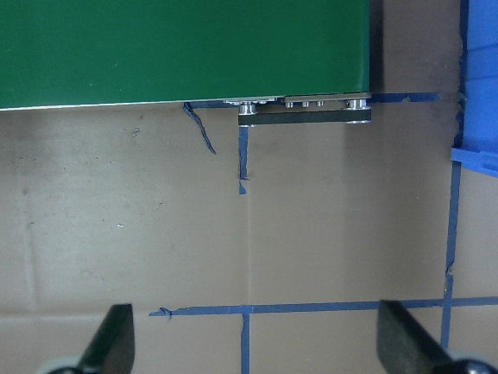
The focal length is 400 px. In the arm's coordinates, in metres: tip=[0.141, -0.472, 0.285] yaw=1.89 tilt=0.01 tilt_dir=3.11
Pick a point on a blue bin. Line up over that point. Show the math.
Blue bin: pixel (477, 154)
Where the gripper would land: (234, 197)
Gap right in the picture: about 0.237 m
Gap up in the picture: about 0.046 m
Picture right, in the arm's axes = (cos(yaw), sin(yaw)) = (cos(1.89), sin(1.89)) = (-0.314, 0.949)
Picture up, in the arm's axes = (-sin(yaw), cos(yaw)) = (-0.949, -0.314)
Move = gap right * picture right + gap up * picture up = 0.237 * (-0.314, 0.949) + 0.046 * (-0.949, -0.314) = (-0.118, 0.210) m
New position = tip + move = (0.141, -0.472) + (-0.118, 0.210) = (0.023, -0.262) m
Length of the move = sqrt((-0.118)^2 + 0.210^2) = 0.241 m
Lined up before moving (within 0.02 m)? 0.241 >= 0.02, so no
